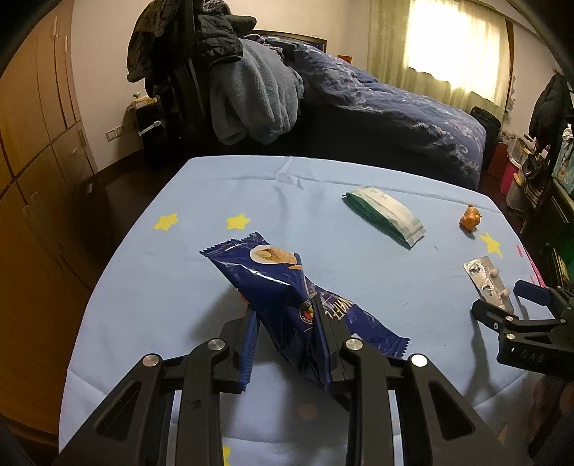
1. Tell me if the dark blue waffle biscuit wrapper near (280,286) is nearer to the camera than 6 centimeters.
no
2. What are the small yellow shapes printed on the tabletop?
Stars
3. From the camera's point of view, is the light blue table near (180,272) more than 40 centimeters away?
no
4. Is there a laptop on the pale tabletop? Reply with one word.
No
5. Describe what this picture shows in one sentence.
A black gripper reaches over a pale blue table with yellow stars, where a dark blue wrapper and a few small items lie, with a bed and a curtained window in the background.
